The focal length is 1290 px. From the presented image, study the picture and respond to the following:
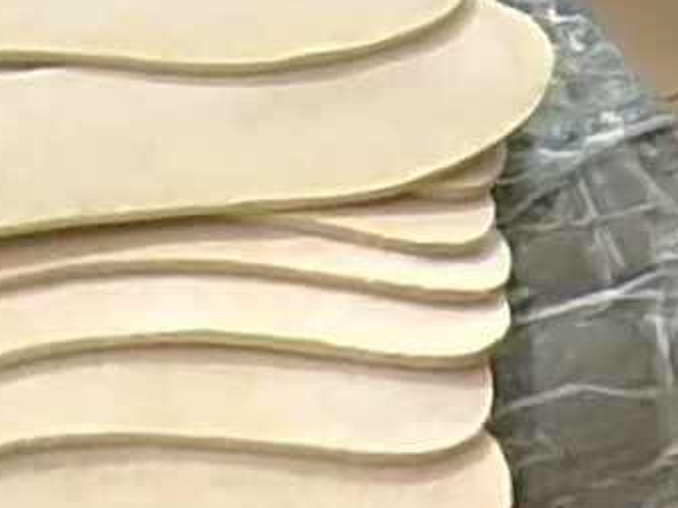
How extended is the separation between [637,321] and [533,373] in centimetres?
4.3

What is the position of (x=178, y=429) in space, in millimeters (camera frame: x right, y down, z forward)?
(-47, 51, 373)

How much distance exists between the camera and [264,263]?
407mm

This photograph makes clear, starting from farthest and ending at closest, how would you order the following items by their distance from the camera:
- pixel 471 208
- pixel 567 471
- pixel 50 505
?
1. pixel 471 208
2. pixel 567 471
3. pixel 50 505

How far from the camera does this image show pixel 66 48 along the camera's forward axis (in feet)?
1.431

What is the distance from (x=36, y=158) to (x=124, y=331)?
6.7 cm

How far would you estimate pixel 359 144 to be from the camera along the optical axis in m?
0.435

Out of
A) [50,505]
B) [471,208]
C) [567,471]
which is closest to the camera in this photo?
[50,505]

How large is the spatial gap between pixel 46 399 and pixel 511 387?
5.89 inches

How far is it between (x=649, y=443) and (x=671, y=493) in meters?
0.018

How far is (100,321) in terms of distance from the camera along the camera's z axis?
0.391m

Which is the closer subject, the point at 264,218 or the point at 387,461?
the point at 387,461

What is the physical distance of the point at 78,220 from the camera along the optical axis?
15.81 inches

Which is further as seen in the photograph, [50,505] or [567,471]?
[567,471]

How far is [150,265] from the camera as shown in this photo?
0.402 meters

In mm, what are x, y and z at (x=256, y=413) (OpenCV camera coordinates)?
(-24, 47, 376)

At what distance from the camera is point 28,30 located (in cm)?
43.7

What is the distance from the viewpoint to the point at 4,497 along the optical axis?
0.362 m

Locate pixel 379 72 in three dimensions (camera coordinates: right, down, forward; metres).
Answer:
(0.014, -0.064, 0.457)

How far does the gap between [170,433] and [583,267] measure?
16.4 cm

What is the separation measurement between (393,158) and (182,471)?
0.131m

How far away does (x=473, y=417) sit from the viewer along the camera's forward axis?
387mm
